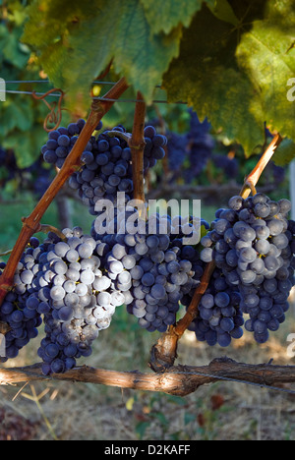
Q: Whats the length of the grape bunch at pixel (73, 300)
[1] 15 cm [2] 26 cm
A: [1]
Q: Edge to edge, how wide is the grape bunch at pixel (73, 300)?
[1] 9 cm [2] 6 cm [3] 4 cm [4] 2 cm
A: [1]
